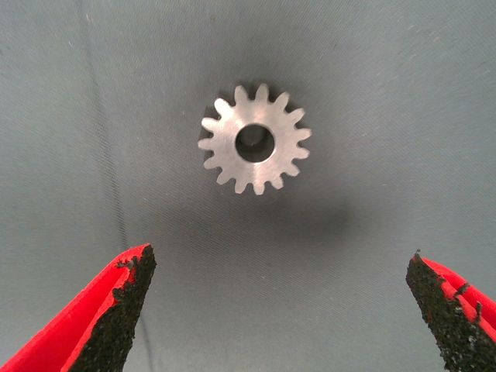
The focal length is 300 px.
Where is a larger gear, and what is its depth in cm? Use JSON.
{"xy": [262, 112], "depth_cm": 10.9}
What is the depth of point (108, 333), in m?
0.067
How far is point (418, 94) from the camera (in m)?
0.140
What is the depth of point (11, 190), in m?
0.138
